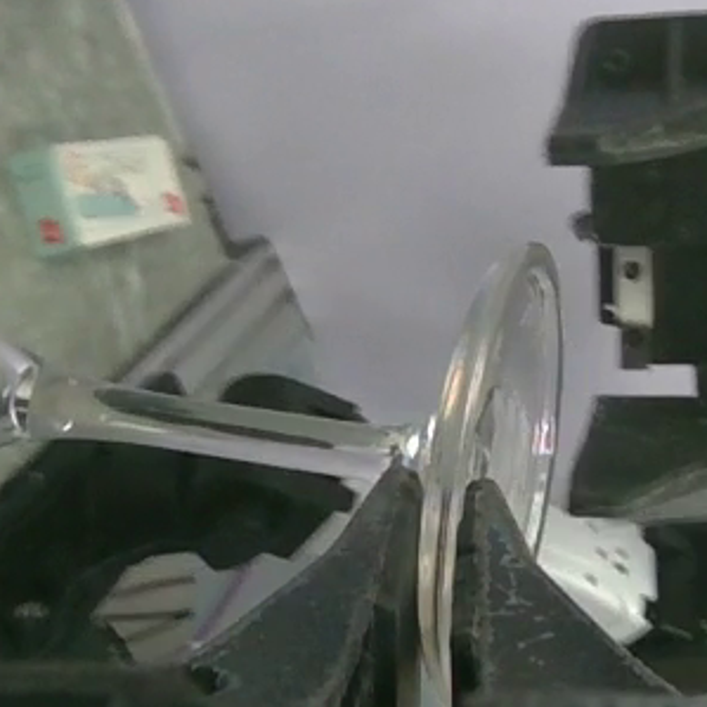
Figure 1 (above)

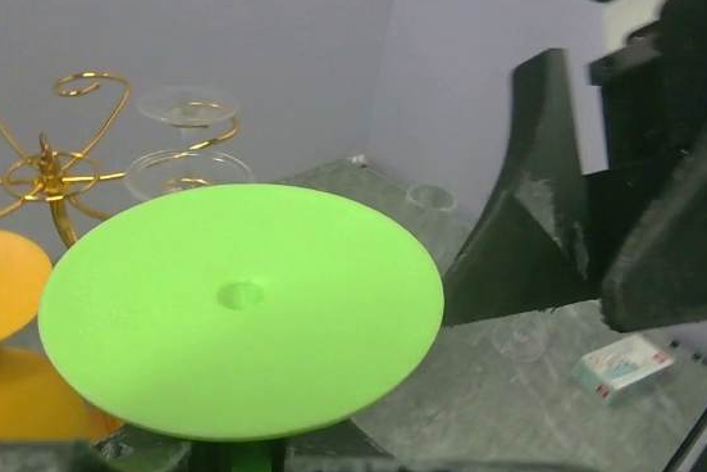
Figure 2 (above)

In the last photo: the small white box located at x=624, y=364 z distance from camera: 66 cm
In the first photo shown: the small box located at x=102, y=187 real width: 6 cm
